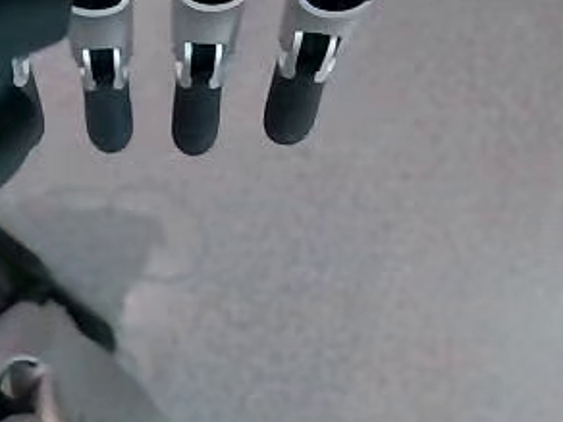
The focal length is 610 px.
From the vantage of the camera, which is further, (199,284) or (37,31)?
(199,284)

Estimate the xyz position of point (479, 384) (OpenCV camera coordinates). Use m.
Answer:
(0.173, 0.158, 0.594)

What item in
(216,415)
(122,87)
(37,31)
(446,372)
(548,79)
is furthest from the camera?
(548,79)

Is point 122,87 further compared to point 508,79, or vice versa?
point 508,79

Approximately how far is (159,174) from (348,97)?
0.188 metres

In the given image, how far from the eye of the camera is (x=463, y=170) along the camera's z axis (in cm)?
62.1

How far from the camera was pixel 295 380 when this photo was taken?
0.542m

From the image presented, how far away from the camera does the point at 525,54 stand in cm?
65.9

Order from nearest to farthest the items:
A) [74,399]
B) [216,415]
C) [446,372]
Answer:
[74,399] < [216,415] < [446,372]

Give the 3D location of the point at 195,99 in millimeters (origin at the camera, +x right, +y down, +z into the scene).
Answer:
(-27, -36, 196)

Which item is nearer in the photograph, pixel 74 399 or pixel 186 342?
pixel 74 399

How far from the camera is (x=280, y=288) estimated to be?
55.0 centimetres

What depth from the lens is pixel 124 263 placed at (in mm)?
512

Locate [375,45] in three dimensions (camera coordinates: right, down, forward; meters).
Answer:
(0.080, -0.150, 0.613)

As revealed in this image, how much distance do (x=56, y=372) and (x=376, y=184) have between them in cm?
38.0

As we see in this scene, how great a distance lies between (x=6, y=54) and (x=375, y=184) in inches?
21.25

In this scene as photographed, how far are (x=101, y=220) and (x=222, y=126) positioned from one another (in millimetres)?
139

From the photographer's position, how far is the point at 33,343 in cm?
31.3

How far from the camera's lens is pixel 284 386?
53.8 cm

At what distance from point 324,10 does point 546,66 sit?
56.8 centimetres

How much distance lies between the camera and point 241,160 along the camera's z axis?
21.95 inches

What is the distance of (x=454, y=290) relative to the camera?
1.970 feet

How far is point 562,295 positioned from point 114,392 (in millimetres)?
470
